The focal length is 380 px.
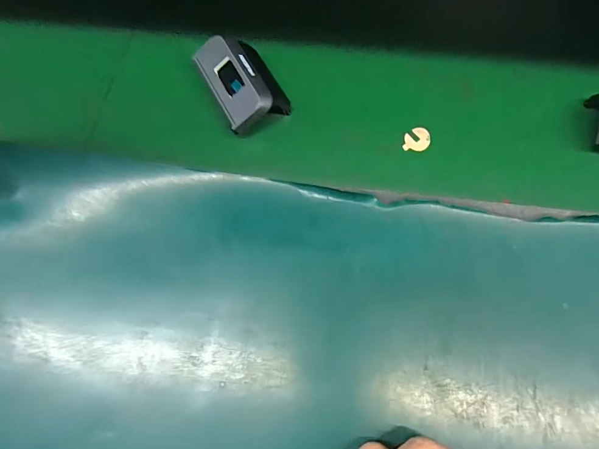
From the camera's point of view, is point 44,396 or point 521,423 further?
point 44,396

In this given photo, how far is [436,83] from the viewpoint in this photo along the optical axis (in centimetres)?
30.2

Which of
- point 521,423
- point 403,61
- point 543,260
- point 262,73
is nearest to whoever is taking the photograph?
point 521,423

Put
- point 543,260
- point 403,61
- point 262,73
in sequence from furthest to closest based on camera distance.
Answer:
point 403,61 > point 262,73 > point 543,260

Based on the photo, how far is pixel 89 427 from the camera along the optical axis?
21.7 cm

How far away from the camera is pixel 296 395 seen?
0.216 meters

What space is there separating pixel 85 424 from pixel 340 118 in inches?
10.74

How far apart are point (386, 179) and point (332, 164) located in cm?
4.7

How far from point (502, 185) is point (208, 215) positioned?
0.221m

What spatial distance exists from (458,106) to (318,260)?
17.2 centimetres

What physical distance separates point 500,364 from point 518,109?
0.185 meters

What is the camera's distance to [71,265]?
0.808 feet

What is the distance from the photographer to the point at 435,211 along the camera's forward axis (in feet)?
0.795

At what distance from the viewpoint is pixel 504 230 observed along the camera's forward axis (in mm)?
235

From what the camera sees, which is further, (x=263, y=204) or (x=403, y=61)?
(x=403, y=61)

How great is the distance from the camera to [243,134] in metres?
0.278

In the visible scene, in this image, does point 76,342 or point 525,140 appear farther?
point 525,140

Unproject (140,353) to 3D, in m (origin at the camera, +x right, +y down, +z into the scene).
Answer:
(-0.093, 0.076, 0.225)

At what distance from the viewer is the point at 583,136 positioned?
28.3cm

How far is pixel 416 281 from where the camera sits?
0.232 meters

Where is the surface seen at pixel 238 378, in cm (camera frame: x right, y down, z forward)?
(-3.5, 8.7, 21.6)

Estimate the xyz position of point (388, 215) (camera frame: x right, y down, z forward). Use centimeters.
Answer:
(5.7, -0.6, 24.3)

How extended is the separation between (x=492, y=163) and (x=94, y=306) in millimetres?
298
